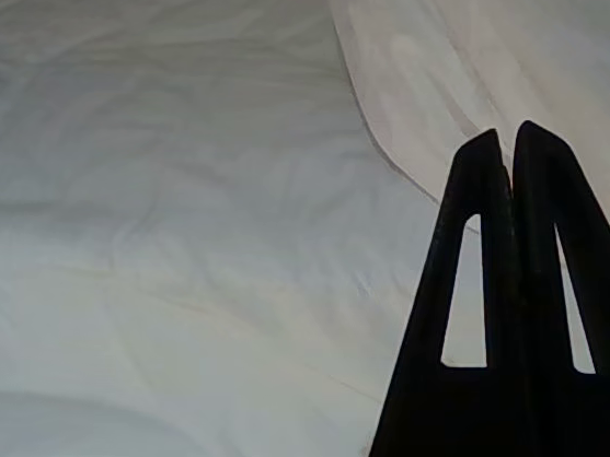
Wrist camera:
(1) How far into the scene is the surface at column 133, row 209, counting from the camera? Roughly is fine. Tell me briefly.
Solution: Estimated at 47cm.
(2) How far does the surface at column 472, row 118 lie from the point of view of this shot? Roughly is fine. Tell me briefly.
Solution: Close to 35cm.
(3) Estimate the distance between the camera and the surface at column 213, row 224. Roughly is fine. Tell me briefly.
Solution: Somewhere near 45cm.
(4) What's the depth to the surface at column 85, row 118? Roughly is fine. Tell me briefly.
Solution: It's about 52cm away.
(5) what is distance of the surface at column 211, row 212 to the camera
Roughly is fine. Tell me briefly.
Solution: About 45cm.
(6) Need depth of the surface at column 416, row 161 from the camera. Roughly is fine. Tell me briefly.
Solution: Around 41cm.
